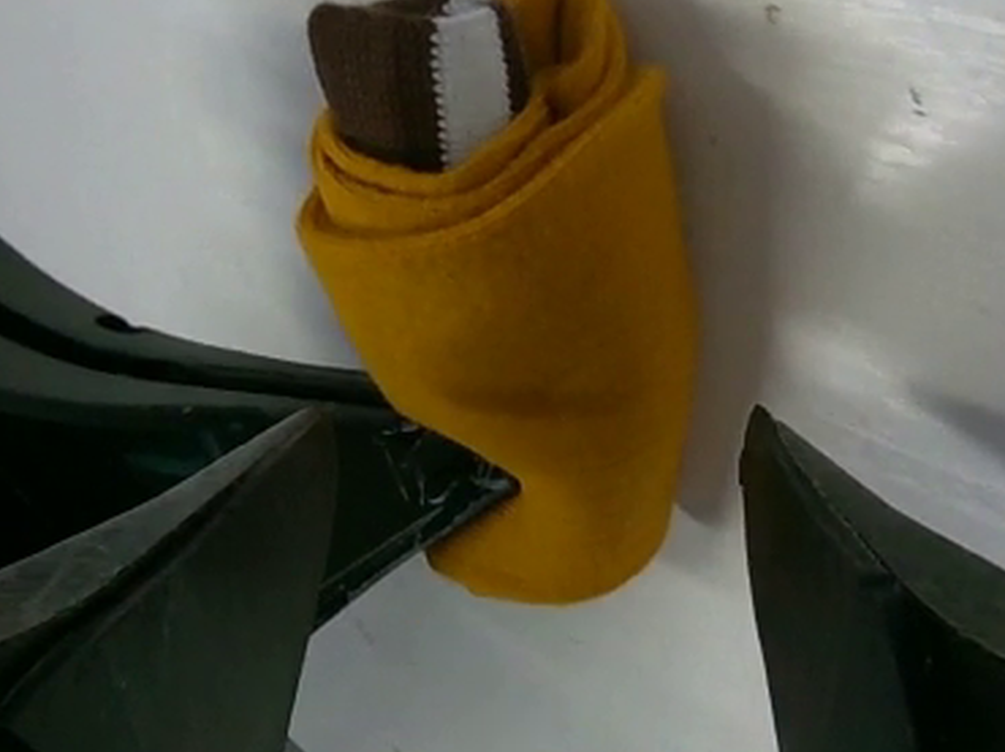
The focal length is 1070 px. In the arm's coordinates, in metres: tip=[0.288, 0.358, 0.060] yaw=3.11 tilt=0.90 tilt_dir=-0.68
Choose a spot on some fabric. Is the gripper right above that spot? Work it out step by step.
Fabric: pixel (512, 294)
Going straight down, the gripper lands at: (655, 385)
Gap right in the image ≈ -0.009 m
Gap up in the image ≈ 0.019 m
Image right, in the arm's axes = (cos(yaw), sin(yaw)) = (cos(3.11), sin(3.11)) = (-1.000, 0.032)
Image up, in the arm's axes = (-sin(yaw), cos(yaw)) = (-0.032, -1.000)
Move = gap right · image right + gap up · image up = -0.009 · (-1.000, 0.032) + 0.019 · (-0.032, -1.000) = (0.008, -0.019) m
Target = tip + move = (0.288, 0.358) + (0.008, -0.019) = (0.296, 0.339) m
Distance to move = √(0.008² + (-0.019)²) = 0.021 m
Lined up (within 0.02 m)? 0.021 ≥ 0.02, so no
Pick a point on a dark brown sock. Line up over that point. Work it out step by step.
Dark brown sock: pixel (422, 69)
Going straight down, the gripper lands at: (655, 385)
Gap right in the image ≈ -0.017 m
Gap up in the image ≈ 0.051 m
Image right, in the arm's axes = (cos(yaw), sin(yaw)) = (cos(3.11), sin(3.11)) = (-1.000, 0.032)
Image up, in the arm's axes = (-sin(yaw), cos(yaw)) = (-0.032, -1.000)
Move = gap right · image right + gap up · image up = -0.017 · (-1.000, 0.032) + 0.051 · (-0.032, -1.000) = (0.015, -0.052) m
Target = tip + move = (0.288, 0.358) + (0.015, -0.052) = (0.303, 0.306) m
Distance to move = √(0.015² + (-0.052)²) = 0.054 m
Lined up to begin with (within 0.02 m)? 0.054 ≥ 0.02, so no
